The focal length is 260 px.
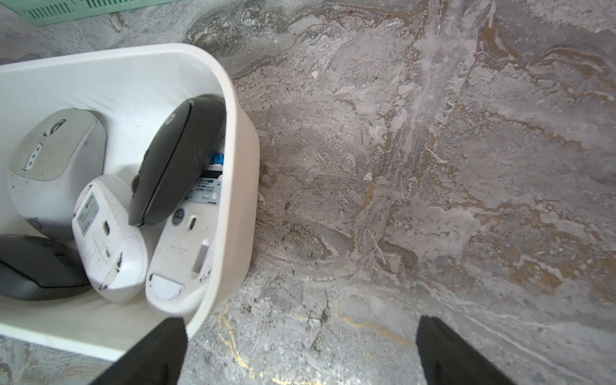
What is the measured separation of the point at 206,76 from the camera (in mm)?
161

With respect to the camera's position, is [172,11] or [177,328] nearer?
[177,328]

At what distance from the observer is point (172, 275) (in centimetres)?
15.8

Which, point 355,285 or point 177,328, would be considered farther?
point 355,285

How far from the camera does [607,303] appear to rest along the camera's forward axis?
14.4 cm

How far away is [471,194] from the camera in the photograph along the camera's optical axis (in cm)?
16.5

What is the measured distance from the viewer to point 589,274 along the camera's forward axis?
147 mm

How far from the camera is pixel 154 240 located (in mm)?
182

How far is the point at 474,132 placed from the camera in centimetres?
16.9

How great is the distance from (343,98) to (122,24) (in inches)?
9.63

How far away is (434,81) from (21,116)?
13.30 inches

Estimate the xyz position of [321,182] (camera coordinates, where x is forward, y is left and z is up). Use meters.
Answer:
(0.187, -0.010, 0.007)

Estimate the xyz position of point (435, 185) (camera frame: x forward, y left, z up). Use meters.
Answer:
(0.170, -0.084, 0.005)

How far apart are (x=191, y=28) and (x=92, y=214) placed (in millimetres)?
171

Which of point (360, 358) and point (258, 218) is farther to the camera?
point (258, 218)

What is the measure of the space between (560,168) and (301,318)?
0.605ft

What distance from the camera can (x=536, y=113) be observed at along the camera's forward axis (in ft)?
0.532
